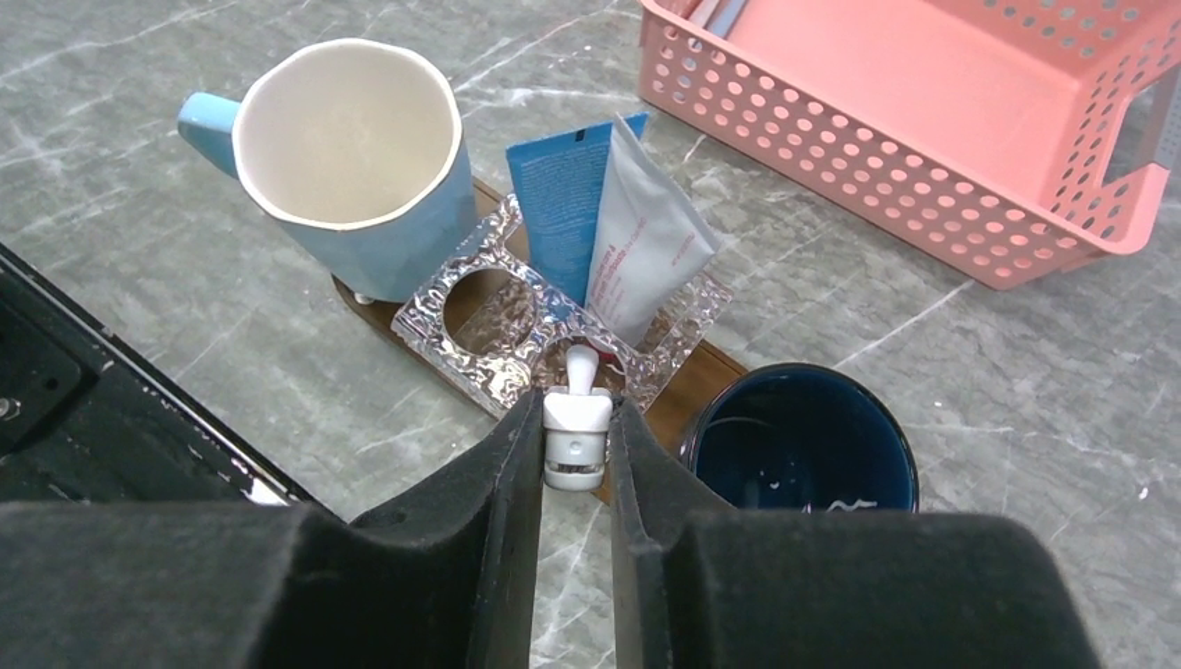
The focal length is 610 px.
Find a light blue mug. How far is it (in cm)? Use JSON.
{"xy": [337, 140], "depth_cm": 25.9}
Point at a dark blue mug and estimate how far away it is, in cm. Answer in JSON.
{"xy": [797, 445], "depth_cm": 29.5}
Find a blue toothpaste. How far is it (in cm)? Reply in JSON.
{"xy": [559, 160], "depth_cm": 19.1}
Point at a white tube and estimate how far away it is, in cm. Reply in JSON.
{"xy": [653, 236], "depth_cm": 19.2}
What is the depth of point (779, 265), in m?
0.375
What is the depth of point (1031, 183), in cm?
40.4
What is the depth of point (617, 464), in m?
0.099
